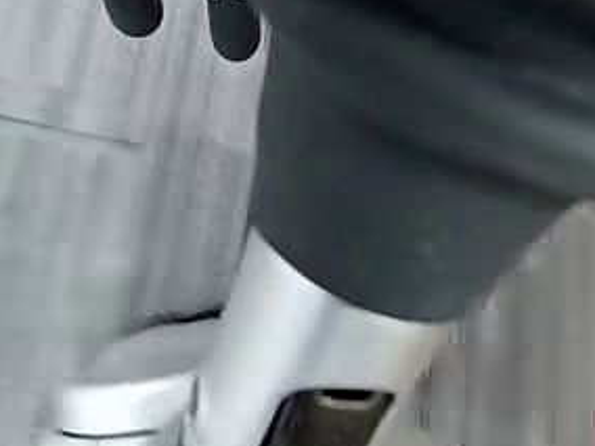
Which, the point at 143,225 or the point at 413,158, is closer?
the point at 413,158

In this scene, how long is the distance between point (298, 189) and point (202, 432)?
0.040 m

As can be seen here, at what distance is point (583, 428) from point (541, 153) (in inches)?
27.64

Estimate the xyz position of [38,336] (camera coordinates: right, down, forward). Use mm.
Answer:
(-225, 98, 571)

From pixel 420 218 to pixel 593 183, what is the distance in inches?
0.71

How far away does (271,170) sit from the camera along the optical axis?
7.7cm

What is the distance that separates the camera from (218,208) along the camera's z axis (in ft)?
2.076

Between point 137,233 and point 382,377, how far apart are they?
54.8cm

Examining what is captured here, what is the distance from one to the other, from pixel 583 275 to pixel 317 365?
700 millimetres

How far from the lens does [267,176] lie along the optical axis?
78 mm

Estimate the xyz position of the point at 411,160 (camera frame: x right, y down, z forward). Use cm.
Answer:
(1.2, -0.6, 6.7)

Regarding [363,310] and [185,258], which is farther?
[185,258]

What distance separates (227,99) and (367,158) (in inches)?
23.81

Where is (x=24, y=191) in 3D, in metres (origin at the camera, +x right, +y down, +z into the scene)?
(-0.247, -0.029, 0.590)

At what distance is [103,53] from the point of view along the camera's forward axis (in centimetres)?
63.4

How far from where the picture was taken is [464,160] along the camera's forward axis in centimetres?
6.6

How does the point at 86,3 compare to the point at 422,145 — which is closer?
the point at 422,145

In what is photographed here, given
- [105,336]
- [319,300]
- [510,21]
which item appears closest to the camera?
[510,21]

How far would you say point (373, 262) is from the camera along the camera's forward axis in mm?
75

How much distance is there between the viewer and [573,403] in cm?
68.3

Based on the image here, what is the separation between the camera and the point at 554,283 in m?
0.703

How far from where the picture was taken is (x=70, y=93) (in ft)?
2.028

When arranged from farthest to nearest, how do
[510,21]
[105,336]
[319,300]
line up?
[105,336], [319,300], [510,21]
